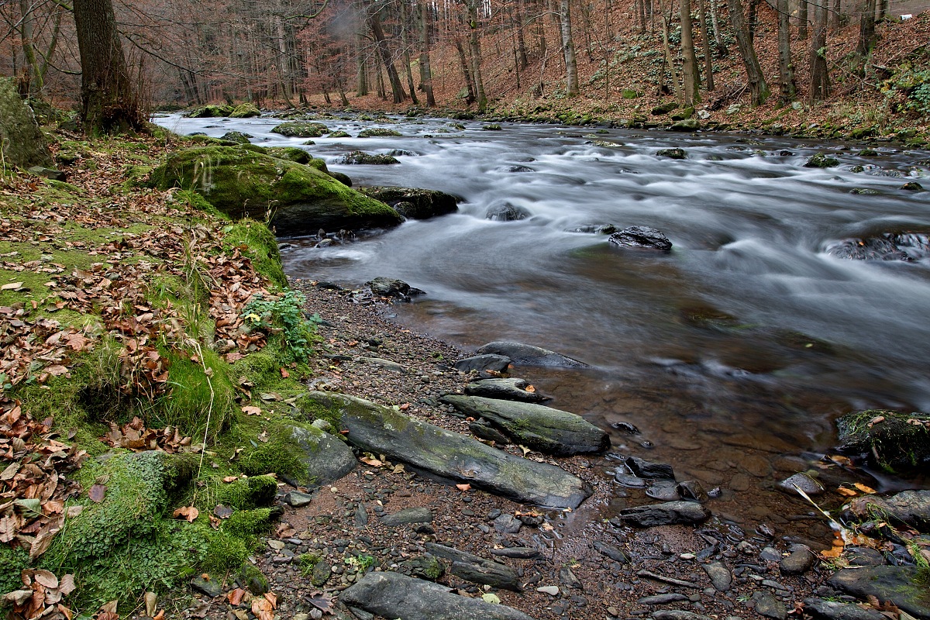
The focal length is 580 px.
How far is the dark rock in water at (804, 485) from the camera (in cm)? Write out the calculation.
Edge pixels: (779, 484), (824, 488)
True size ~ 31.6 cm
Apparent size = sqrt((824 - 779)**2 + (488 - 484)**2) = 45 px
Depth = focal length * true size / apparent size = 580 * 31.6 / 45 = 407.3 cm
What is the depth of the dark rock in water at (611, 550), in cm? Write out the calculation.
Edge pixels: (592, 542), (629, 560)
True size ~ 23.4 cm
Apparent size = sqrt((629 - 592)**2 + (560 - 542)**2) = 41 px
Depth = focal length * true size / apparent size = 580 * 23.4 / 41 = 331.0 cm
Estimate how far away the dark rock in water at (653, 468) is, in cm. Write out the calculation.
Edge pixels: (625, 463), (674, 474)
True size ~ 35.0 cm
Apparent size = sqrt((674 - 625)**2 + (474 - 463)**2) = 50 px
Depth = focal length * true size / apparent size = 580 * 35.0 / 50 = 406.0 cm
